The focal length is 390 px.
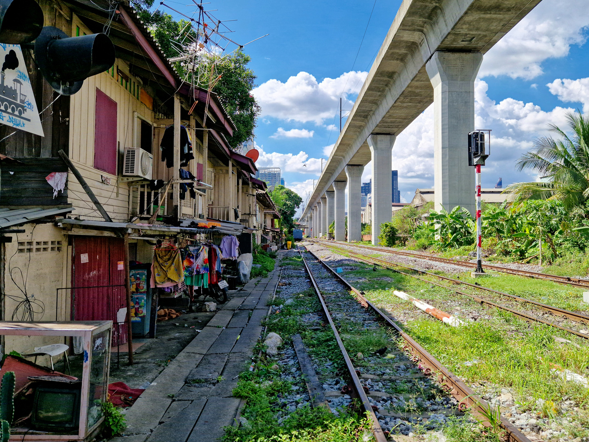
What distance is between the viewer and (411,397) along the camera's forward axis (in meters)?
4.79

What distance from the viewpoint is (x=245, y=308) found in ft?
37.6

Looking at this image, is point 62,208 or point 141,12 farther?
point 141,12

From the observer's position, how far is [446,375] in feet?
17.2

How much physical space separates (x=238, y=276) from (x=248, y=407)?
36.9ft

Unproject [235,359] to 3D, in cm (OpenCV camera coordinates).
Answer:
(-106, 248, 695)

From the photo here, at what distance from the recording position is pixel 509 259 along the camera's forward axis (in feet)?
62.6

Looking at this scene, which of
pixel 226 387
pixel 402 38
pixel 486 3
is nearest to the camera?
pixel 226 387

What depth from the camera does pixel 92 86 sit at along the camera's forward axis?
719 cm

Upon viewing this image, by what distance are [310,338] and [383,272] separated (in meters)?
10.3

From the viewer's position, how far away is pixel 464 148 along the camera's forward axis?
22.6 meters

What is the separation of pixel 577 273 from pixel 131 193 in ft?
49.6

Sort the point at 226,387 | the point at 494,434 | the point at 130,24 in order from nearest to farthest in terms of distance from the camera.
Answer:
the point at 494,434 → the point at 226,387 → the point at 130,24

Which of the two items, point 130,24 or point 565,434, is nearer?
point 565,434

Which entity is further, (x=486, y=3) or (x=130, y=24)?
(x=486, y=3)

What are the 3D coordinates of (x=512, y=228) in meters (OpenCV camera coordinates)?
(11.27, 0.41, 19.86)

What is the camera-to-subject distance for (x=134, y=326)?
8320mm

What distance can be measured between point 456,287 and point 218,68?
48.8 ft

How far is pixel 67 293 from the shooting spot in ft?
21.9

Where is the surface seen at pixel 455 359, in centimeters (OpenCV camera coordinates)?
(250, 215, 599)

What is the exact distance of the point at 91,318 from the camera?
711 centimetres

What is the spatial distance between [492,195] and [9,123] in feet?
264

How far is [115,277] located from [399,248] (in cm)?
2979
